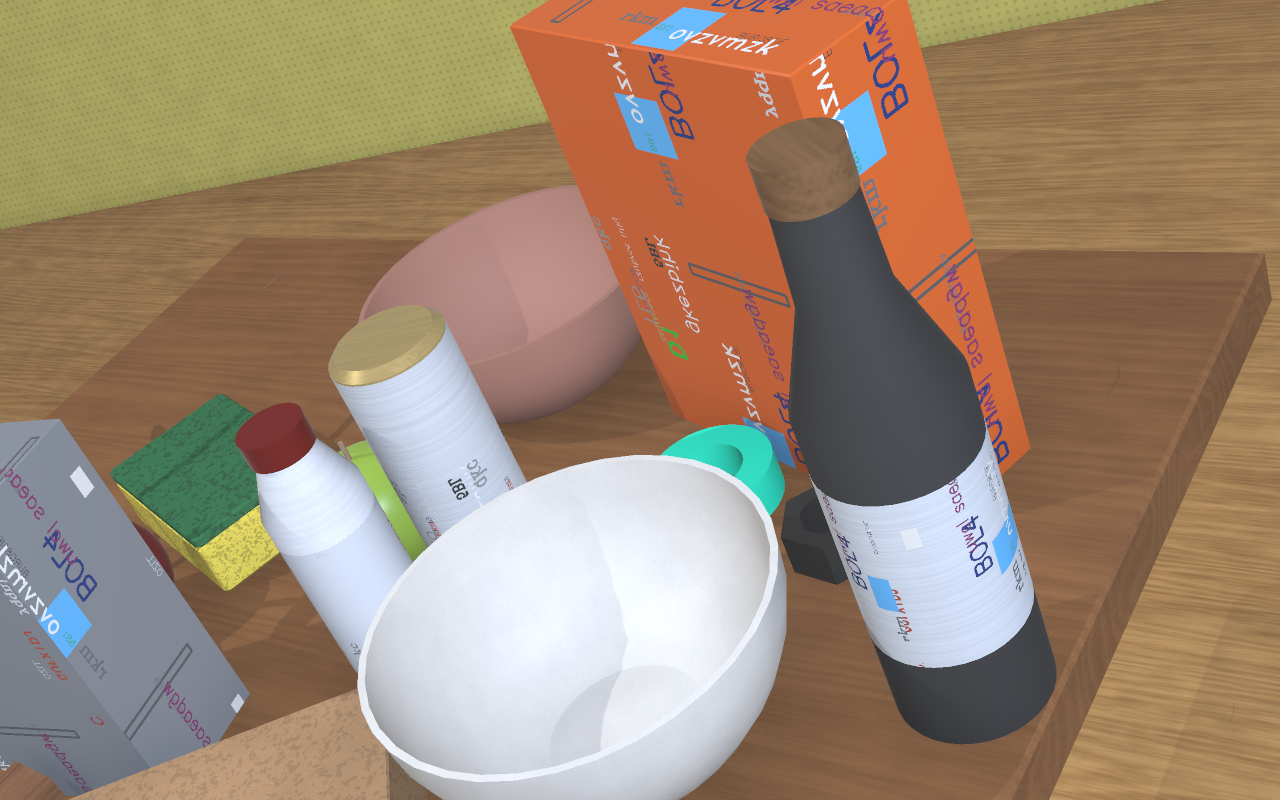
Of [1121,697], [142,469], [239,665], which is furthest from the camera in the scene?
[1121,697]

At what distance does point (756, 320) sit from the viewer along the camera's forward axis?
682mm

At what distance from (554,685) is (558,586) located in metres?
0.041

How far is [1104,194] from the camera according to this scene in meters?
2.480

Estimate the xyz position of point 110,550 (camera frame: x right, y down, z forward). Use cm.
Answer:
(-21.8, 6.2, 67.8)

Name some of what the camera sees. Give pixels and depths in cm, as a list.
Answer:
- bottle (900, 457): 50.8 cm
- sponge (201, 493): 83.1 cm

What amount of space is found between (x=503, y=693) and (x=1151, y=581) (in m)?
1.329

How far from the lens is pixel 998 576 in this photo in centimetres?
54.6

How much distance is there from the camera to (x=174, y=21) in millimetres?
3507

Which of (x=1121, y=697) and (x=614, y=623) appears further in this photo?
(x=1121, y=697)

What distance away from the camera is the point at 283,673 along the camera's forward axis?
2.465 ft

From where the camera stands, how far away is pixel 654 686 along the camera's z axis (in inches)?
25.77

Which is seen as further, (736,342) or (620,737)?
(736,342)

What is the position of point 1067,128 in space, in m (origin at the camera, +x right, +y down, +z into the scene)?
(0.695, -0.441, 2.670)

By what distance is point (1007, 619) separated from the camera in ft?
1.822

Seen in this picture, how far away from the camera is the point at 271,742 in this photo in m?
0.654

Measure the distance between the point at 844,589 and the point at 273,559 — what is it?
12.31 inches

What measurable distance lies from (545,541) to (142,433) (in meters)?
0.401
